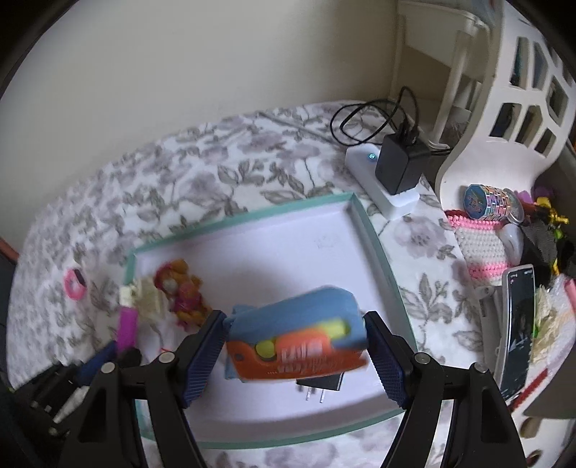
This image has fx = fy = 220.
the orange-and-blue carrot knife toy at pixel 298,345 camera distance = 9.2 centimeters.
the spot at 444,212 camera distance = 25.7 centimeters.
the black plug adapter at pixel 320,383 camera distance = 15.7 centimeters.
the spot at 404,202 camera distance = 23.0 centimeters.
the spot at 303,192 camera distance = 27.8 centimeters.
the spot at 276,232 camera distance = 25.1 centimeters.
